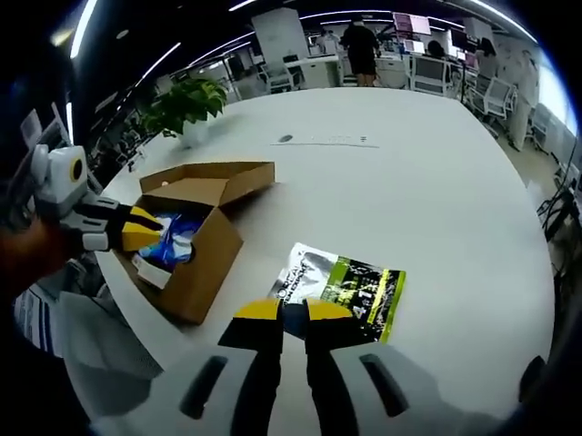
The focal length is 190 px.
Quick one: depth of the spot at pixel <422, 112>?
47.7 cm
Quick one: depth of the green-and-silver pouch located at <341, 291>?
21.3 cm
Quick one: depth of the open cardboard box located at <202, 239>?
22.2 cm
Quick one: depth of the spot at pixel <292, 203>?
33.6 cm
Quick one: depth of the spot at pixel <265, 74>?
268.3 cm
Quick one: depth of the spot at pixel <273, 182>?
36.2 cm
